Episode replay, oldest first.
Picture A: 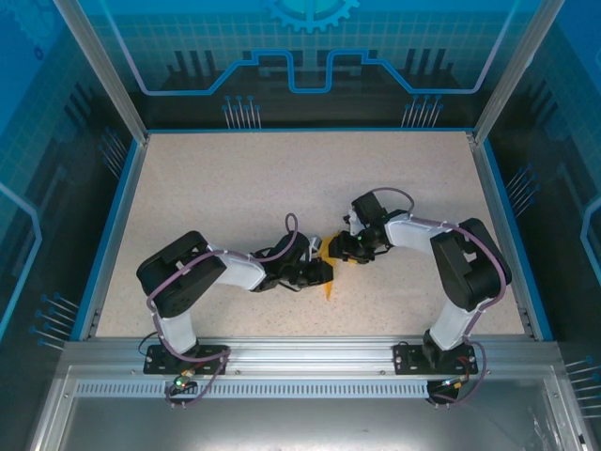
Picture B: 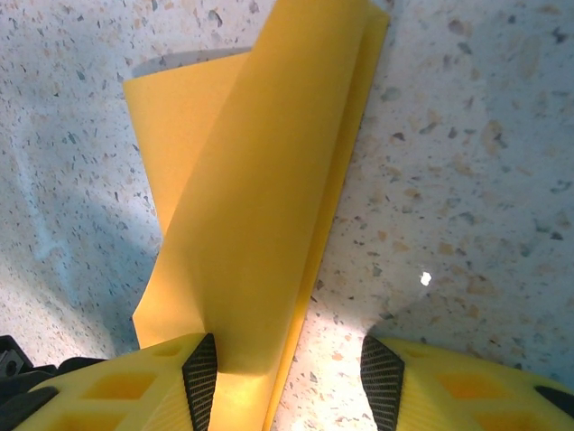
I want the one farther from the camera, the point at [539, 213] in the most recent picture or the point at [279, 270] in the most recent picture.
point at [279, 270] in the most recent picture
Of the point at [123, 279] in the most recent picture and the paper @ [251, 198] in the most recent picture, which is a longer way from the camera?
point at [123, 279] in the most recent picture
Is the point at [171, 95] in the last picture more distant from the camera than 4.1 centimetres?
yep
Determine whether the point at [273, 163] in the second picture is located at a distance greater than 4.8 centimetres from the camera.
yep
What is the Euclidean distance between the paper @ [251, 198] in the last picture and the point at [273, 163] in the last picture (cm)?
1.1
